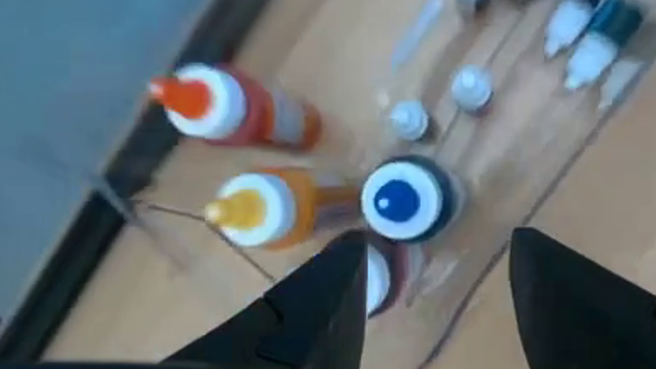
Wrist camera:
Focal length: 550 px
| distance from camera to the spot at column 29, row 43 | 141.4cm |
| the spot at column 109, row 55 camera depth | 134.4cm |
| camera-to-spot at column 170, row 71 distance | 31.3cm |
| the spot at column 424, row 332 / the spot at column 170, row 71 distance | 19.9cm |
